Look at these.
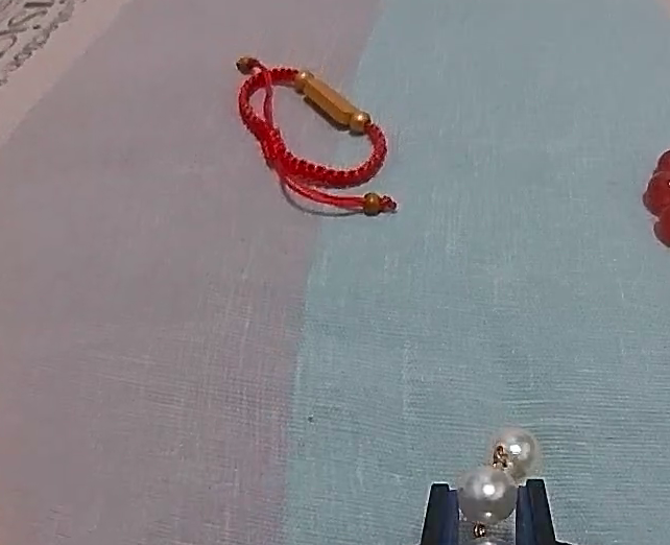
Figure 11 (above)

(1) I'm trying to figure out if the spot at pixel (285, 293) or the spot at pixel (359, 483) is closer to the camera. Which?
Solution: the spot at pixel (359, 483)
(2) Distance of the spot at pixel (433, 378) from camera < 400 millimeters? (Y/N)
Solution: Y
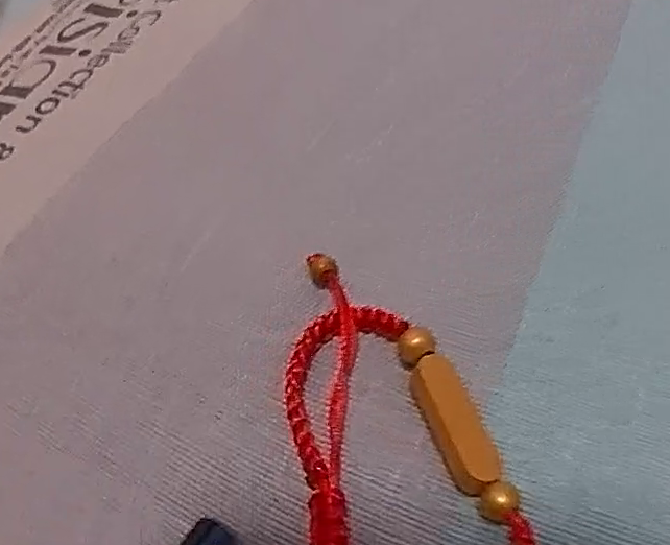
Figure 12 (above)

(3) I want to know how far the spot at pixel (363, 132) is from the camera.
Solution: 190 millimeters
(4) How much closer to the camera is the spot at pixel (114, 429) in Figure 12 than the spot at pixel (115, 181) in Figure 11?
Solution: 93 millimeters
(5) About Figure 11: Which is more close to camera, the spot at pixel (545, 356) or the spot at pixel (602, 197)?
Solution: the spot at pixel (545, 356)
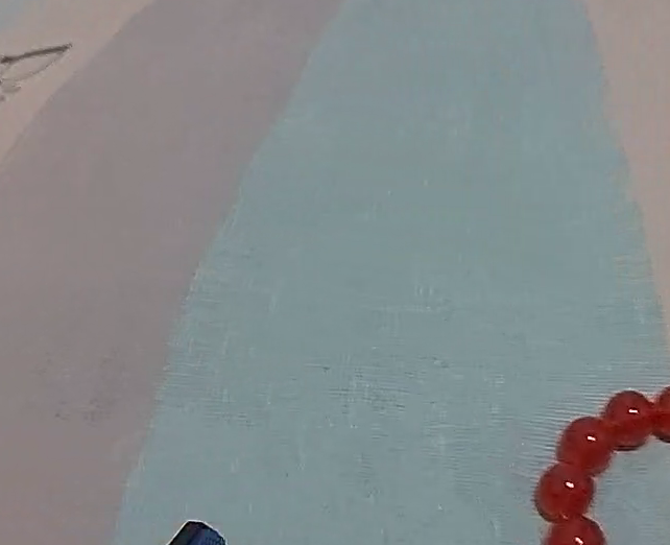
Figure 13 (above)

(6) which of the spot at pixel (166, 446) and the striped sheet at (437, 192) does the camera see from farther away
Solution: the striped sheet at (437, 192)
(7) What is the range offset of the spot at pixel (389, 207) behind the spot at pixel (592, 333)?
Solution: 50 millimeters
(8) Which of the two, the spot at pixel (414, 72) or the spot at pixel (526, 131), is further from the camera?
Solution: the spot at pixel (414, 72)
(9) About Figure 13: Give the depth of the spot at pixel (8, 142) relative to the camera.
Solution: 311 millimeters
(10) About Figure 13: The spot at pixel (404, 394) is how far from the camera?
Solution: 168 millimeters
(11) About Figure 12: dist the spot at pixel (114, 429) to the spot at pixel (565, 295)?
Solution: 109 millimeters
